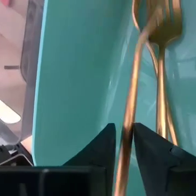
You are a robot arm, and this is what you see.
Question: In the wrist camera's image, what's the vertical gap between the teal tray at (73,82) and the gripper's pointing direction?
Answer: 1.7 cm up.

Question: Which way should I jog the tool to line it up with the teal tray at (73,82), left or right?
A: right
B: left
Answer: B

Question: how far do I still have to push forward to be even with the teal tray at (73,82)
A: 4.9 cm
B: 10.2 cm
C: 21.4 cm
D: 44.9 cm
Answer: A

